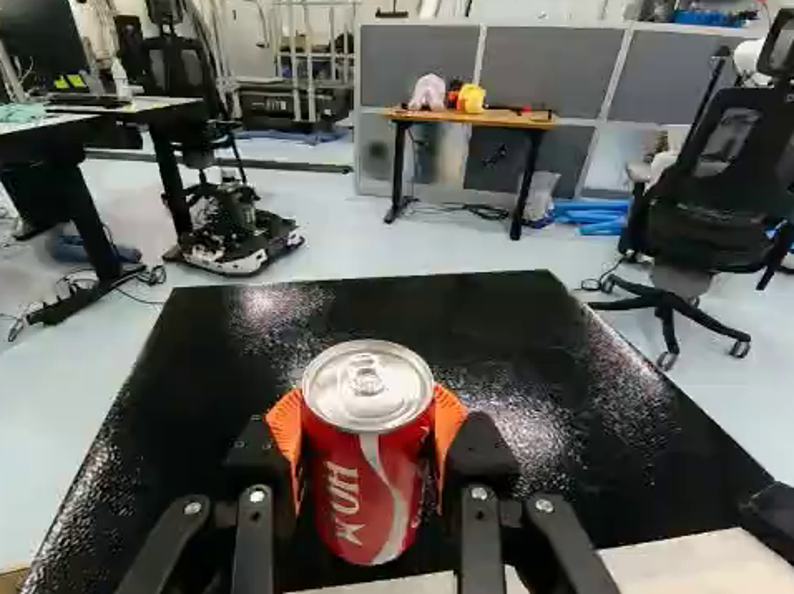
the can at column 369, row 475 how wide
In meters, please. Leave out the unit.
0.046
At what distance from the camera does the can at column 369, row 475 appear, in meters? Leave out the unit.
0.160
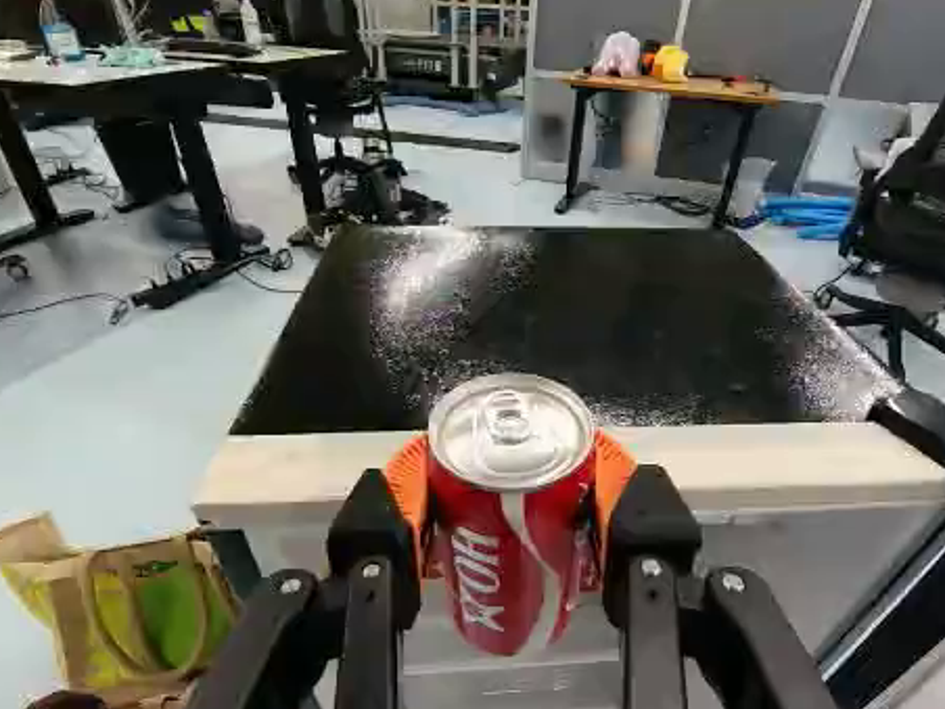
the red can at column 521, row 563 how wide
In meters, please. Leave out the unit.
0.047
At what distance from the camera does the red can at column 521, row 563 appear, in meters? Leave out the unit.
0.172
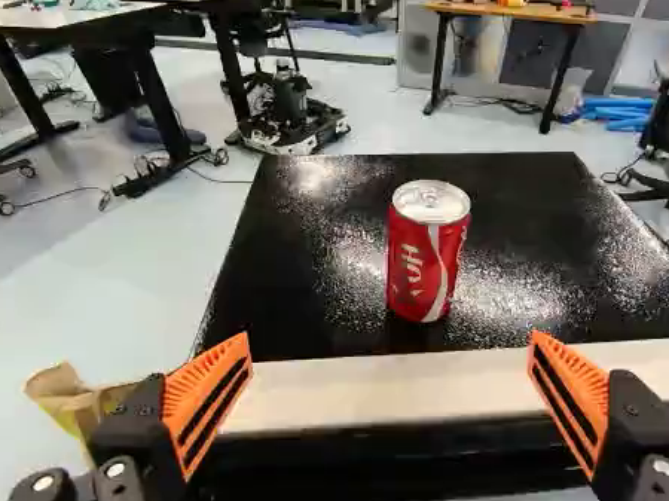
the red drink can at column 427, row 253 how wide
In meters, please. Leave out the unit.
0.057
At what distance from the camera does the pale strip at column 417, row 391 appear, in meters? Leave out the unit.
0.254
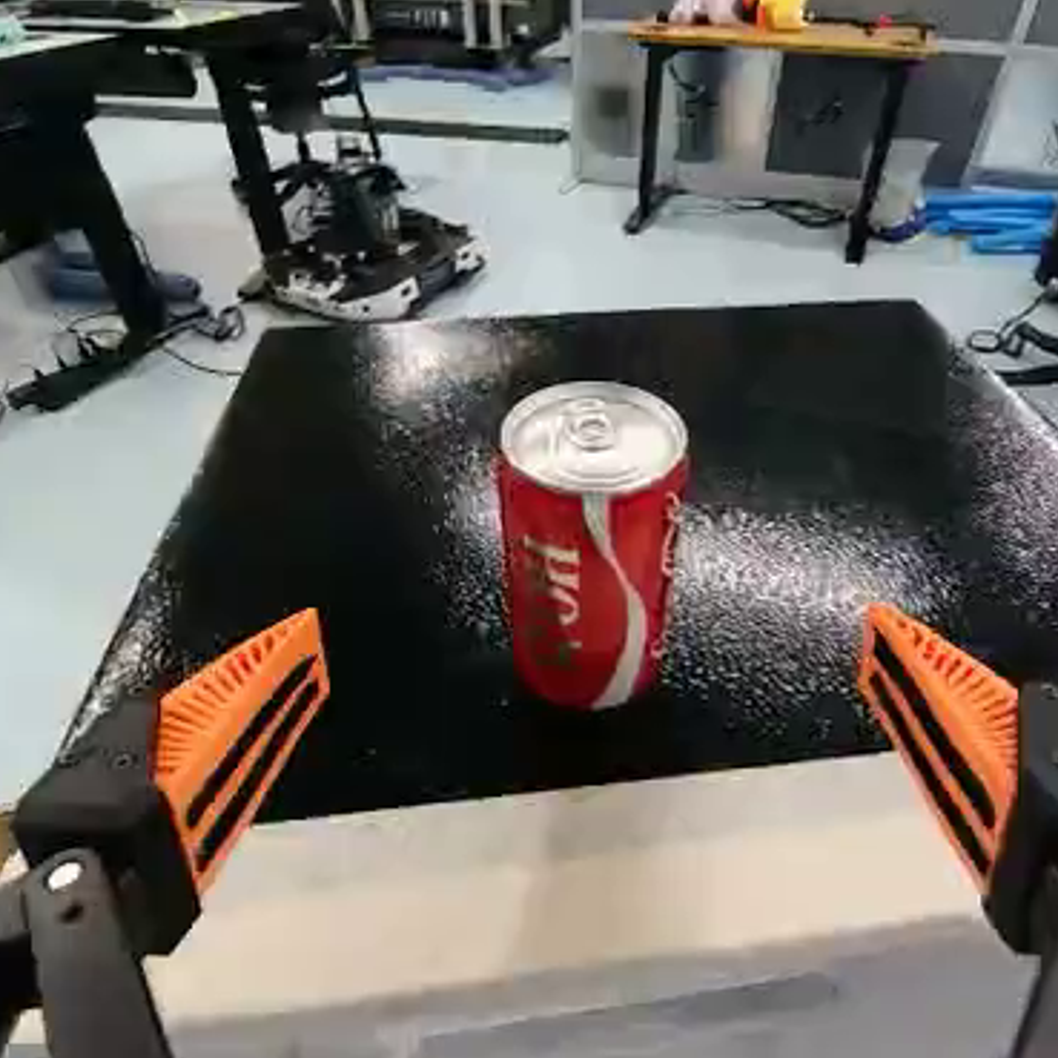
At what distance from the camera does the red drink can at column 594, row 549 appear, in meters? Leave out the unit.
0.195
